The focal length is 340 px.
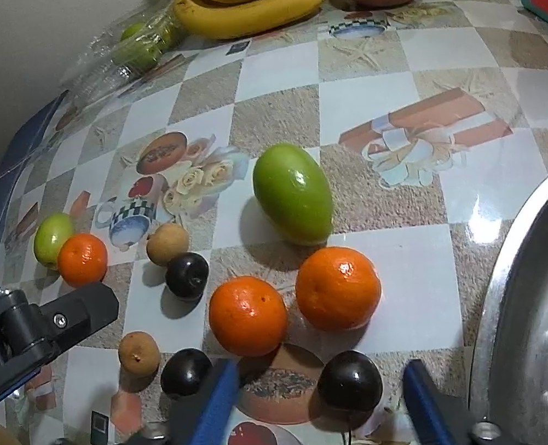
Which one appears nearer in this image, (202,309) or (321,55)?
(202,309)

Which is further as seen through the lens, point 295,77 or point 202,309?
point 295,77

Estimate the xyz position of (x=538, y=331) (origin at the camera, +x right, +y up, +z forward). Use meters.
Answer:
(0.119, -0.045, 0.110)

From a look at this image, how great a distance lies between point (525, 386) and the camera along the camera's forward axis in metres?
0.102

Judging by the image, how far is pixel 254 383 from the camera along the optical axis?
0.152 meters

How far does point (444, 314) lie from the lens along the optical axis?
0.134 metres

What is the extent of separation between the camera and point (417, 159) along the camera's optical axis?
17.5 centimetres

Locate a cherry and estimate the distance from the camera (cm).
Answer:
(350, 383), 11.9 cm

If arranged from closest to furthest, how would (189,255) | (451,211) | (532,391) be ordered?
(532,391) < (451,211) < (189,255)

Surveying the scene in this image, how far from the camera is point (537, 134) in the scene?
0.152 meters

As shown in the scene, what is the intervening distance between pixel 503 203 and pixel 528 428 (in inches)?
4.43

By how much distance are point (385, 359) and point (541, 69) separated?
236mm

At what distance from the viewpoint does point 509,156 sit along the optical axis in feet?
0.506

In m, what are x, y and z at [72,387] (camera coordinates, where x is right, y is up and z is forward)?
(-0.158, -0.114, 0.198)

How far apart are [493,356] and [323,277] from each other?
0.238 feet

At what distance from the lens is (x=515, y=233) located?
107mm

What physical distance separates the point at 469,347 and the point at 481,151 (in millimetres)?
110

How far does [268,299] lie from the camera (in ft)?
0.474

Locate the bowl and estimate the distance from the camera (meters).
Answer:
(526,287), 0.109 meters

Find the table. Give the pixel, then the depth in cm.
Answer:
(428, 254), 15.0 cm
